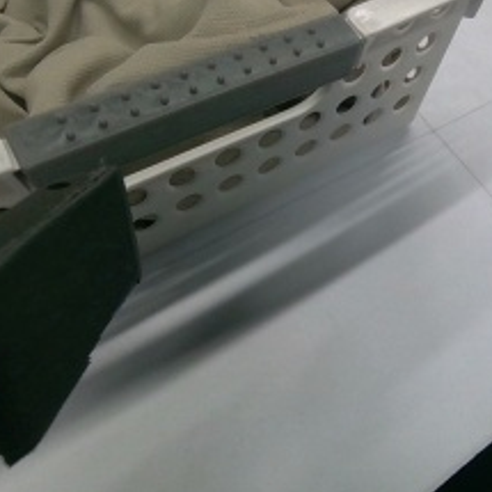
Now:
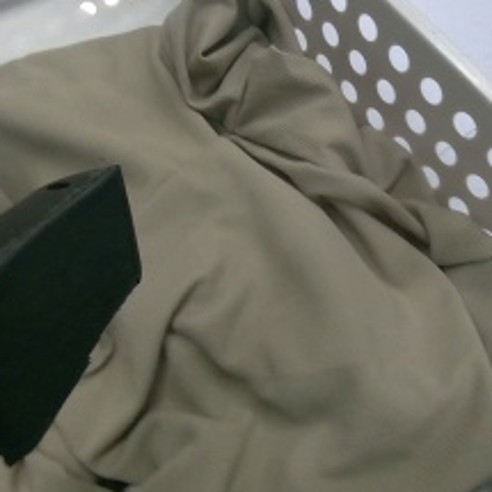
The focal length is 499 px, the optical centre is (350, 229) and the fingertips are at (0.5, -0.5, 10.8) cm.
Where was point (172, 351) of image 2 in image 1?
[85, 11]
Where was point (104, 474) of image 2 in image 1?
[9, 89]
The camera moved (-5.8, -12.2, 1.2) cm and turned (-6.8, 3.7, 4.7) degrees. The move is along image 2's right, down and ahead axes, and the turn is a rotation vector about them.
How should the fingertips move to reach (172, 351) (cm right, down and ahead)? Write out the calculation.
Same point in image 1: (85, 11)
Lens distortion: small
Without the rotation = (85, 11) rotated by (6.8, -3.7, -4.7) degrees = (2, -48)
Disparity in y = -48 − 351 = -399 px
Pixels from centre = -48 − 229 = -277 px
Depth = (focal length × move down − pixels from centre × move ahead) / disparity = (499 × (-12.2) − (-277) × 1.2) / (-399) = (-6087.8 − (-332.4)) / (-399) = -5755.4 / (-399) = 14.4 cm
Right of the camera = (x − centre x) × depth / focal length = (172 − 350) × 14.4 / 499 = -5.1 cm
Down from the camera = (y − centre y) × depth / focal length = (351 − 229) × 14.4 / 499 = 3.5 cm
Offset = (right, down, depth) − fingertips = (-5.1, 3.5, 14.4) − (0.5, -0.5, 10.8) = (-5.6, 4.0, 3.6) cm
Between the fingers? no
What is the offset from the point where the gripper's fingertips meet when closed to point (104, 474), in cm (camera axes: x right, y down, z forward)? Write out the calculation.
Same point in image 1: (9, 89)
Lens distortion: small
Without the rotation = (9, 89) rotated by (6.8, -3.7, -4.7) degrees = (-70, 47)
Disparity in y = 47 − 474 = -427 px
Pixels from centre = 47 − 229 = -182 px
Depth = (focal length × move down − pixels from centre × move ahead) / disparity = (499 × (-12.2) − (-182) × 1.2) / (-427) = (-6087.8 − (-218.4)) / (-427) = -5869.4 / (-427) = 13.7 cm
Right of the camera = (x − centre x) × depth / focal length = (104 − 350) × 13.7 / 499 = -6.8 cm
Down from the camera = (y − centre y) × depth / focal length = (474 − 229) × 13.7 / 499 = 6.7 cm
Offset = (right, down, depth) − fingertips = (-6.8, 6.7, 13.7) − (0.5, -0.5, 10.8) = (-7.3, 7.2, 2.9) cm
Between the fingers? no
